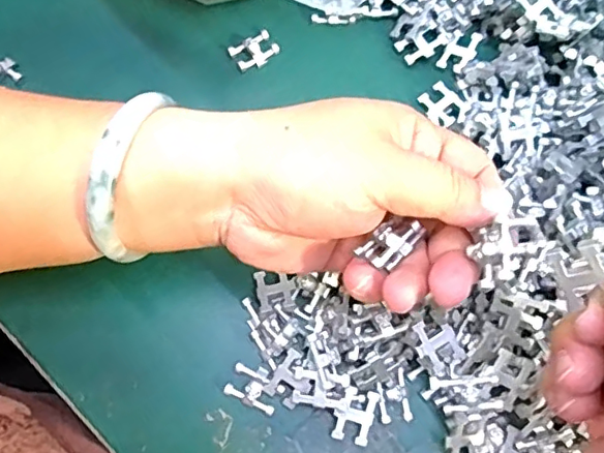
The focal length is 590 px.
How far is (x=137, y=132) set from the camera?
0.690 feet

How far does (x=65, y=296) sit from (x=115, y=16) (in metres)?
0.16

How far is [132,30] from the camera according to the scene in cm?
32.3

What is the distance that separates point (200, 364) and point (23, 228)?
9.9 cm

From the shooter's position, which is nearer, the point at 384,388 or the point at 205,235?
the point at 205,235

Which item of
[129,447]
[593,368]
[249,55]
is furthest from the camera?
[249,55]

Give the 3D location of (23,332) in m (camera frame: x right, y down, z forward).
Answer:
(-0.129, 0.049, 0.269)

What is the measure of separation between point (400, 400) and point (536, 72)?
0.592ft

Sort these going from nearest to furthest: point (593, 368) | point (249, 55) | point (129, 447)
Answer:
point (593, 368), point (129, 447), point (249, 55)

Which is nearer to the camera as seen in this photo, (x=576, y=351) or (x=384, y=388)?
(x=576, y=351)

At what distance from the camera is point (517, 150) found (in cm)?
29.7

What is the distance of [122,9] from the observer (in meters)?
0.33

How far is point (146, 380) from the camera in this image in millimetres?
267

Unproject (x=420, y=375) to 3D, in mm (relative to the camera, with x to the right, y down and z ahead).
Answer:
(55, 69, 273)

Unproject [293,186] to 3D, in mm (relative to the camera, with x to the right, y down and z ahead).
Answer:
(-3, -13, 198)

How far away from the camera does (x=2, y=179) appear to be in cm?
21.4

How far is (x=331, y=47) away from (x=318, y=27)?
0.01m

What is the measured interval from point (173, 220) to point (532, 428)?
0.18m

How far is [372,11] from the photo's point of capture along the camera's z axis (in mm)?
330

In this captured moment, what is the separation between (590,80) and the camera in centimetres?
29.4

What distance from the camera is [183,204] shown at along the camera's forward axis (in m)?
0.21

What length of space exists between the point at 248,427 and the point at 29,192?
0.14m

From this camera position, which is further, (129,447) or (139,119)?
(129,447)
